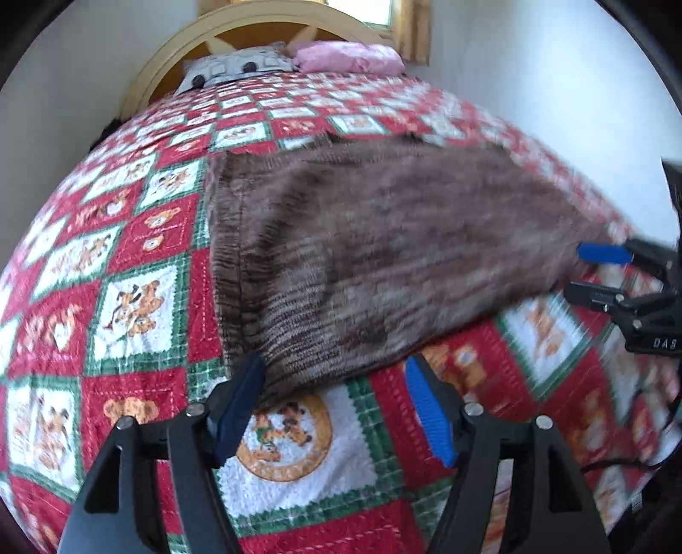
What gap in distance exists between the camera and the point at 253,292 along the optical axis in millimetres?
133

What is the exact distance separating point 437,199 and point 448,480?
0.20 meters

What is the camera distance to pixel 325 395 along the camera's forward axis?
11.2 cm

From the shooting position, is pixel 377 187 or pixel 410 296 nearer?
pixel 410 296

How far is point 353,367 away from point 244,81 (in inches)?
45.86

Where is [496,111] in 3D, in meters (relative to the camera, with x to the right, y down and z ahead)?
(1.194, -1.313, 1.293)

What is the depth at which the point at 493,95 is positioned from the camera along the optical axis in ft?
4.00

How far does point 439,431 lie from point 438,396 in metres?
0.01

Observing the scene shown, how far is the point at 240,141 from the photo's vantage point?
285mm

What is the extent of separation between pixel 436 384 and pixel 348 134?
334 millimetres

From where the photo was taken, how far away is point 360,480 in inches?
3.48

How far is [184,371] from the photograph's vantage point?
0.379ft

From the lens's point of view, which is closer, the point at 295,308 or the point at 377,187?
the point at 295,308

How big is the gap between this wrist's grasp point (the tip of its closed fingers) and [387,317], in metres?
0.04

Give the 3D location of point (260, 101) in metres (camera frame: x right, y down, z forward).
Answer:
(-0.171, -0.445, 0.477)

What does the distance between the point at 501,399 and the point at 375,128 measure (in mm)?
381

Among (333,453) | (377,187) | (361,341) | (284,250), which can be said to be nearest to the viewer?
(333,453)

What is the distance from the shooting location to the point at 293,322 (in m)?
0.13

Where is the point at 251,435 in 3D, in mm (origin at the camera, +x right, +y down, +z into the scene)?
(-36, 64, 99)

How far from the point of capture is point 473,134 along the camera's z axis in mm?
398

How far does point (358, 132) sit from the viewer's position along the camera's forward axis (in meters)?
0.32

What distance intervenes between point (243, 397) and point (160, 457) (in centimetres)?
3.9

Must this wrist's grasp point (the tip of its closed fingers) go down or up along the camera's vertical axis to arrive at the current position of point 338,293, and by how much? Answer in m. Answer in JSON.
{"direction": "up", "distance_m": 0.033}

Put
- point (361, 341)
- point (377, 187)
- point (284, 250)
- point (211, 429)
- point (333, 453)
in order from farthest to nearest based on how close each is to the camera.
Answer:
point (377, 187)
point (284, 250)
point (361, 341)
point (333, 453)
point (211, 429)

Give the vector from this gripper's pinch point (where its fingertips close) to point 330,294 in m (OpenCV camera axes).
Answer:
(-0.001, -0.033, 0.008)

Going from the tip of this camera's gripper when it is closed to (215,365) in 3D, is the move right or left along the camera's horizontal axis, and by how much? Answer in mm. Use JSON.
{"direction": "left", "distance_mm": 59}

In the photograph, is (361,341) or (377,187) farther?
(377,187)
